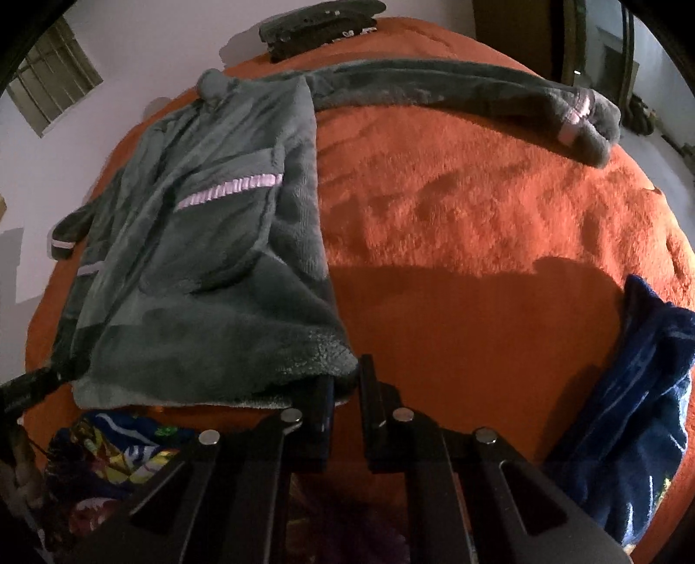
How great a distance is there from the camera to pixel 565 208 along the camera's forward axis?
0.479 feet

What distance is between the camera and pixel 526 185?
0.535 feet

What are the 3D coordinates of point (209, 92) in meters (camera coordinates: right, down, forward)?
(-0.309, -0.451, 0.416)

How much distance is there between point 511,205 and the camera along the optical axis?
0.524ft

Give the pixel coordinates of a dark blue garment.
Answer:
(629, 390)

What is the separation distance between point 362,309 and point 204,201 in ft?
0.587

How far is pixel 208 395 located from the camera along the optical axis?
0.488 ft

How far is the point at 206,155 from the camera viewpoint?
28.2 centimetres

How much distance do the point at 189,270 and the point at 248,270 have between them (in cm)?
5.8

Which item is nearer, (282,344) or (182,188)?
(282,344)

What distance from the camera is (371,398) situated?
3.55 inches

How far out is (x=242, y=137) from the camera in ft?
0.897

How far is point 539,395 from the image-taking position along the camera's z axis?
0.109m

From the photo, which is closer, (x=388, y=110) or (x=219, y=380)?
(x=219, y=380)

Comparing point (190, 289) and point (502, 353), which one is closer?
point (502, 353)

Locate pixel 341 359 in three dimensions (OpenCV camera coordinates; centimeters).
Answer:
(-0.2, 3.1, 12.0)

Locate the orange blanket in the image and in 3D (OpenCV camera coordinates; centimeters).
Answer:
(478,242), at (8.5, -3.2, 15.5)

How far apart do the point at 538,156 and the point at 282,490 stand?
0.929 ft

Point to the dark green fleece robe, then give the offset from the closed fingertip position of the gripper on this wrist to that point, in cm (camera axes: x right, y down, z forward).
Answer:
[208, 269], offset (-10.4, -5.3, 5.3)

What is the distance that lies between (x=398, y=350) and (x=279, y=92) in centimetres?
38.8
